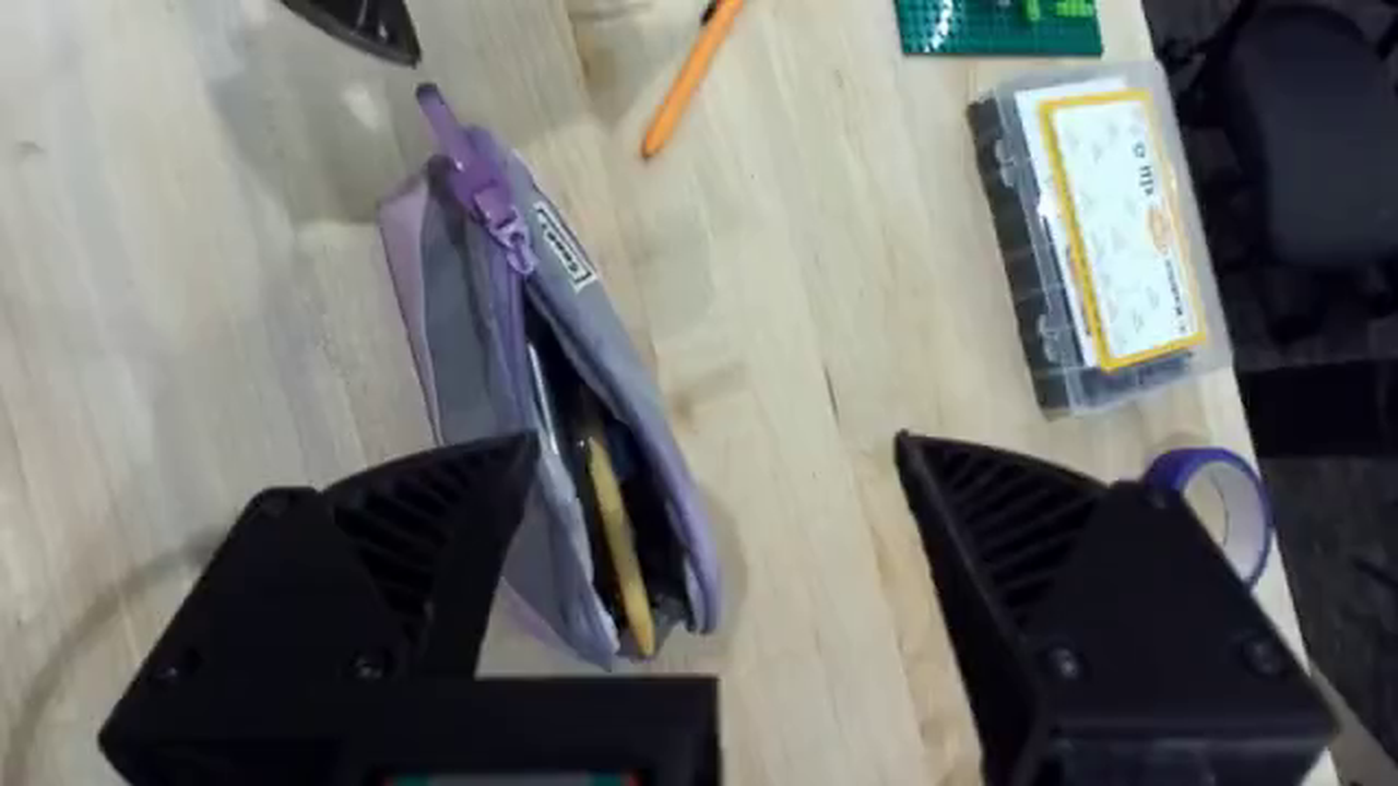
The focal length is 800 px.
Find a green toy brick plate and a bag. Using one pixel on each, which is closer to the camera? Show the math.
Green toy brick plate: pixel (977, 31), depth: about 48.4 cm
Bag: pixel (614, 555), depth: about 32.9 cm
Compare the depths: 32.9 < 48.4
Closer: bag
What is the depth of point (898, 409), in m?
0.441
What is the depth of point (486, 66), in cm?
36.9
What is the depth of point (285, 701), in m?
0.104
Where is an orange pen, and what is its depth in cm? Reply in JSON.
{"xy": [671, 99], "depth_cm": 39.7}
